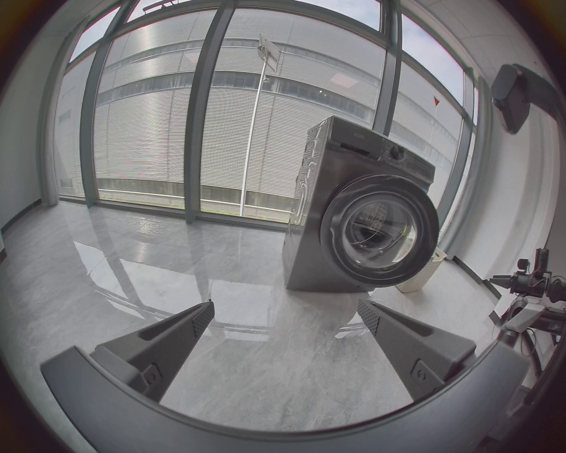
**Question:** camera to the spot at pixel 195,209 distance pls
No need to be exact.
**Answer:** Around 1253mm.

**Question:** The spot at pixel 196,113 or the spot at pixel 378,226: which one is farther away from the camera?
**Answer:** The spot at pixel 196,113.

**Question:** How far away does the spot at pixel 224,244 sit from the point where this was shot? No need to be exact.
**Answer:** 1068mm or so.

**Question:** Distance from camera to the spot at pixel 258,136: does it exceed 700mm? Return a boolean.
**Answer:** True

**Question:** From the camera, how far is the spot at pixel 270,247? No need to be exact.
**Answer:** It's roughly 1160mm from the lens.

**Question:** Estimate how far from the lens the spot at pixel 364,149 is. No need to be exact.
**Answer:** 475mm or so.

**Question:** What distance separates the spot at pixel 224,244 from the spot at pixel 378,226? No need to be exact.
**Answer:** My estimate is 978mm.

